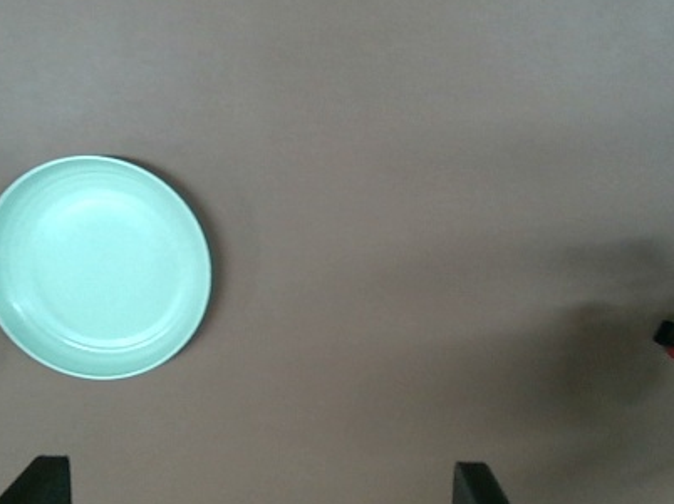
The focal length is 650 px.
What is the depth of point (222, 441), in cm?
62.2
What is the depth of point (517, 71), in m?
0.548
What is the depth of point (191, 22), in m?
0.538
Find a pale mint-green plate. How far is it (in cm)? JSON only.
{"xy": [94, 272], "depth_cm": 58.1}
